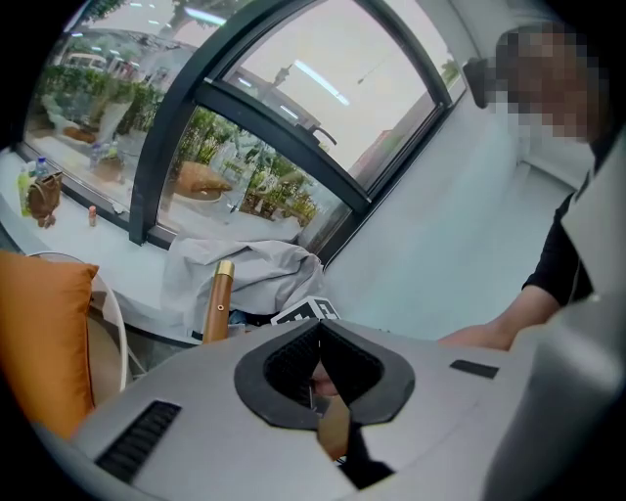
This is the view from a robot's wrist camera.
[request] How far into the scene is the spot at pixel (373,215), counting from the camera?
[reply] Around 0.704 m
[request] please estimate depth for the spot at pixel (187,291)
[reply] Around 0.447 m
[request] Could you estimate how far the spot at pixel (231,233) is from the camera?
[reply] Around 0.727 m
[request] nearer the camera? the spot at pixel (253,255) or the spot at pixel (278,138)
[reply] The spot at pixel (278,138)
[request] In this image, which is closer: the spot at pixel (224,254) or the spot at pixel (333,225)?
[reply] The spot at pixel (224,254)
